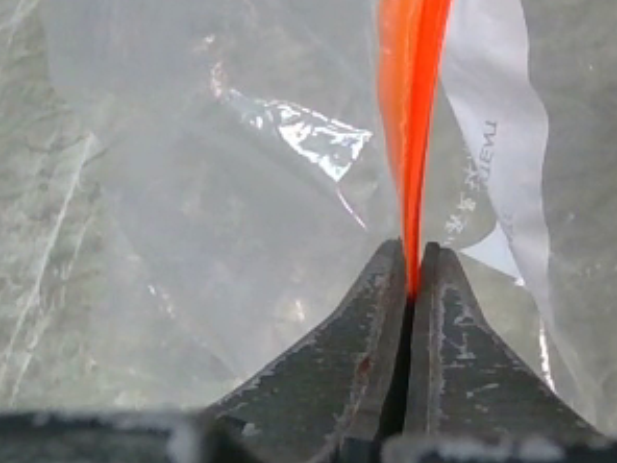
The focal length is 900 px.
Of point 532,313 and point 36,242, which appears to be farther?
point 36,242

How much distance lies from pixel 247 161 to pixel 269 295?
0.180ft

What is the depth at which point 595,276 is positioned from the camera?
0.330m

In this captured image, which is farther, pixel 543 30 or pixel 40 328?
pixel 40 328

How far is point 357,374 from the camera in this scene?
9.2 cm

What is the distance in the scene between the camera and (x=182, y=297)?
1.223 feet

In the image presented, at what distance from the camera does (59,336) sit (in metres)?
0.384

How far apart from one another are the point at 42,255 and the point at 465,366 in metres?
0.323

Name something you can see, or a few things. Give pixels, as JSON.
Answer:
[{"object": "clear crinkly zip-top bag", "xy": [207, 7]}]

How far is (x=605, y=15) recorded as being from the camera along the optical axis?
1.116 feet

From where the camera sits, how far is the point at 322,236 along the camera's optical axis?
14.19 inches

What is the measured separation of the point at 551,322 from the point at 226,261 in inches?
5.12

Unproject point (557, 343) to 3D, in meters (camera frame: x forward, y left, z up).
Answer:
(0.331, -0.093, -0.042)

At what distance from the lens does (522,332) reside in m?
0.335

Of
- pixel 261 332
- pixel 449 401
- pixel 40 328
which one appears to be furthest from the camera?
pixel 40 328

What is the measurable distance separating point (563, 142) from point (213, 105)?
0.473ft

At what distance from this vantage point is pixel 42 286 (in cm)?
38.9

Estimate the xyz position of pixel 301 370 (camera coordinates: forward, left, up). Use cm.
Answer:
(9.4, 0.0, -1.4)
